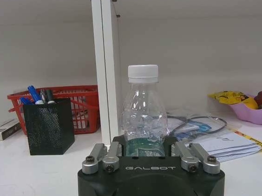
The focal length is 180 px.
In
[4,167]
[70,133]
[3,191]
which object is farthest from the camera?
[70,133]

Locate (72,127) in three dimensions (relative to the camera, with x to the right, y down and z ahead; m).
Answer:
(-0.135, 0.070, 0.421)

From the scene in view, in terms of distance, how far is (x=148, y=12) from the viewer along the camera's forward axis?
0.504 m

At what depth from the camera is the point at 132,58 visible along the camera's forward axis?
0.604m

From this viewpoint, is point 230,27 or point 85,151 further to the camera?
point 230,27

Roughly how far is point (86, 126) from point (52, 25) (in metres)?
0.350

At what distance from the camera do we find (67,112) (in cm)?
40.2

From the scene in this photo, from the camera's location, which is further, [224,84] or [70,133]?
[224,84]

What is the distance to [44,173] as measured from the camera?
31.0cm

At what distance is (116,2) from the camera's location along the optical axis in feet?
1.398

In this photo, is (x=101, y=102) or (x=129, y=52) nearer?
(x=101, y=102)

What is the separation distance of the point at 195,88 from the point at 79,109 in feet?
1.287

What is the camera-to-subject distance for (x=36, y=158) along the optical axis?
0.365m

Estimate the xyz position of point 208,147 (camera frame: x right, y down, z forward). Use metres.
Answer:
(0.149, 0.097, 0.347)

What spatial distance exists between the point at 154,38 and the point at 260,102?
1.257 ft

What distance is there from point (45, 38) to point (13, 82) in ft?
0.598

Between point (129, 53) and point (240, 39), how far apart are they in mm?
367

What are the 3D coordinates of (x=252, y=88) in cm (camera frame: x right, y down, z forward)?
(42.6, -3.2, 62.2)

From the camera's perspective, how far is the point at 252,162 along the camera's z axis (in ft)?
1.017

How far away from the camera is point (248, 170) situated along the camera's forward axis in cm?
28.8

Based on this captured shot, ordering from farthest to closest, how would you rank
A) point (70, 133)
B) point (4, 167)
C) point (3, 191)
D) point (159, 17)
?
1. point (159, 17)
2. point (70, 133)
3. point (4, 167)
4. point (3, 191)

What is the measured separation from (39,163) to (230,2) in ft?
1.851

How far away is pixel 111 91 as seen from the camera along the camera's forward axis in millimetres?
389
